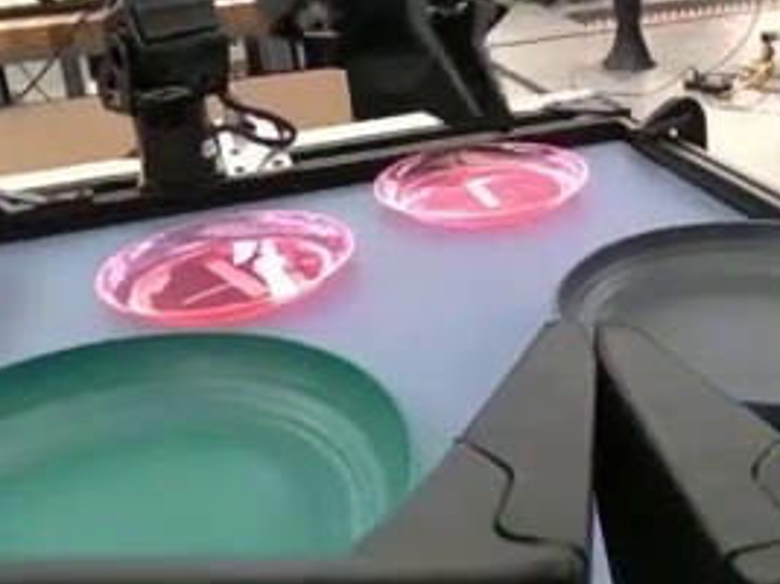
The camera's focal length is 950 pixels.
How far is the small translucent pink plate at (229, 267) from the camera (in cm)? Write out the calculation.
Real size ~ 15.7 cm
Edges: (97, 291), (351, 249)
Apparent size = sqrt((351 - 97)**2 + (291 - 249)**2) = 257 px
Distance from the camera = focal length * real size / apparent size = 950 * 15.7 / 257 = 58.0 cm
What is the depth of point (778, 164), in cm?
315.1
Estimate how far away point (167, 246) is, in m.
0.637
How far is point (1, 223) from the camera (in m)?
0.706
